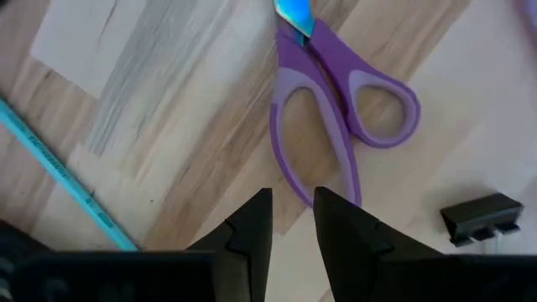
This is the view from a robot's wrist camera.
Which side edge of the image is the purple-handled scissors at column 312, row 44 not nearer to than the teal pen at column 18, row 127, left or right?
Left.

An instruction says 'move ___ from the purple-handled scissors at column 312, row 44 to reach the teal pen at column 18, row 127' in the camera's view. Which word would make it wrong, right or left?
Right.

